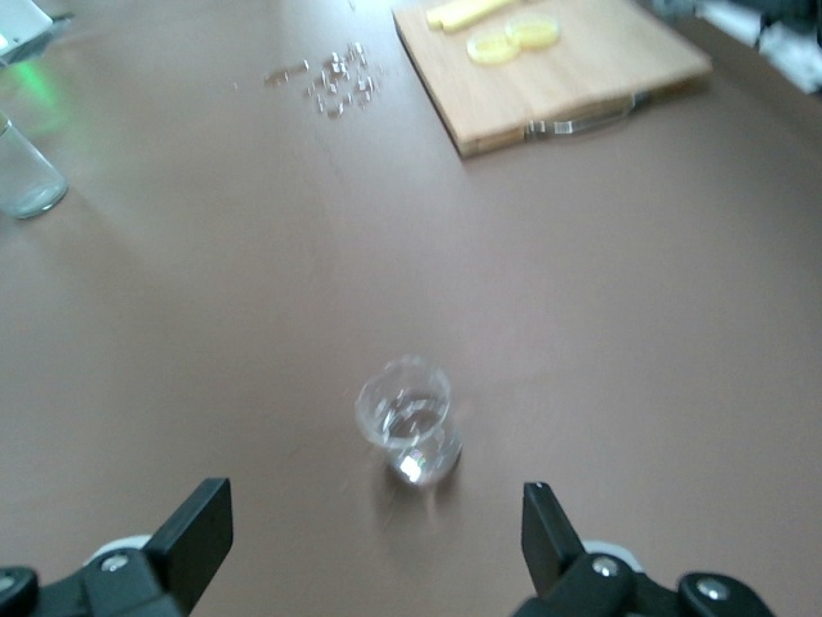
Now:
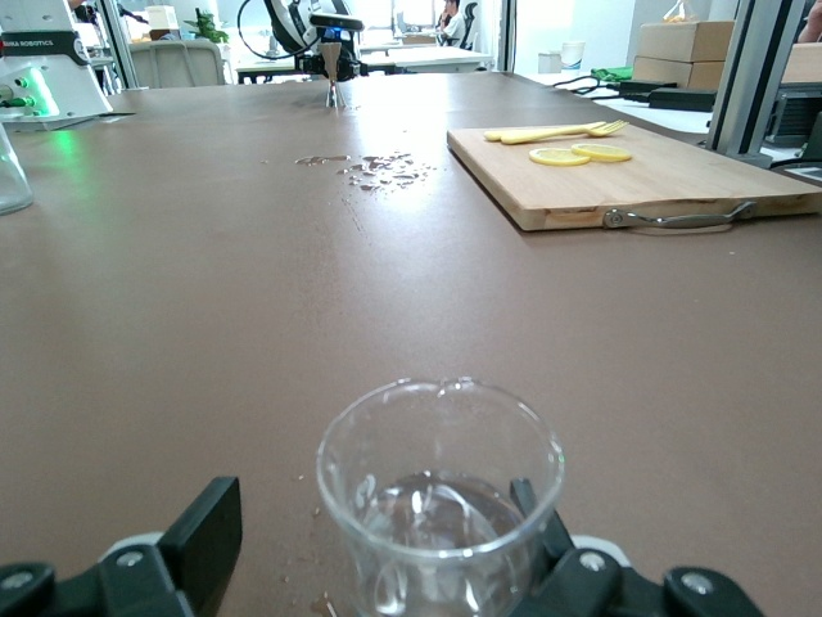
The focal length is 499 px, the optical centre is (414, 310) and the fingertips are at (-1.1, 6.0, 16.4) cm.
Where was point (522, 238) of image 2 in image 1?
[461, 165]
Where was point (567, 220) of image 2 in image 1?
[495, 142]
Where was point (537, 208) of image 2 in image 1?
[469, 139]
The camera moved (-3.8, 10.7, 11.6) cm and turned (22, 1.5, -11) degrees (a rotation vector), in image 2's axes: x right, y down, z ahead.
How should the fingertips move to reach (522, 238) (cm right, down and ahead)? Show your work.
Match in image 1: (461, 165)
Lens distortion: small
With the camera's turn undone = (461, 165) rotated by (-22, -1.5, 11) degrees = (454, 370)
Shift in y = 370 - 238 = 132 px
Pixels from centre = 370 - 310 = 60 px
Depth = (focal length * move down - pixels from centre * move ahead) / shift = (499 * 10.7 - 60 * 11.6) / 132 = (5339.3 - 696) / 132 = 4643.3 / 132 = 35.2 cm
Right of the camera = (x - centre x) * depth / focal length = (522 - 414) * 35.2 / 499 = 7.6 cm
Down from the camera = (y - centre y) * depth / focal length = (238 - 310) * 35.2 / 499 = -5.1 cm
From the fingertips = (right, down, depth) - fingertips = (7.6, -5.1, 35.2) - (-1.1, 6.0, 16.4) = (8.7, -11.1, 18.8) cm
Between the fingers? no
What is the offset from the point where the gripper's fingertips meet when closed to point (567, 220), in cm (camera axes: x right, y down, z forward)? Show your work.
Match in image 1: (495, 142)
Lens distortion: small
With the camera's turn undone = (495, 142) rotated by (-22, -1.5, 11) degrees = (489, 355)
Shift in y = 355 - 220 = 135 px
Pixels from centre = 355 - 310 = 45 px
Depth = (focal length * move down - pixels from centre * move ahead) / shift = (499 * 10.7 - 45 * 11.6) / 135 = (5339.3 - 522) / 135 = 4817.3 / 135 = 35.7 cm
Right of the camera = (x - centre x) * depth / focal length = (567 - 414) * 35.7 / 499 = 10.9 cm
Down from the camera = (y - centre y) * depth / focal length = (220 - 310) * 35.7 / 499 = -6.4 cm
From the fingertips = (right, down, depth) - fingertips = (10.9, -6.4, 35.7) - (-1.1, 6.0, 16.4) = (12.0, -12.4, 19.3) cm
Between the fingers? no
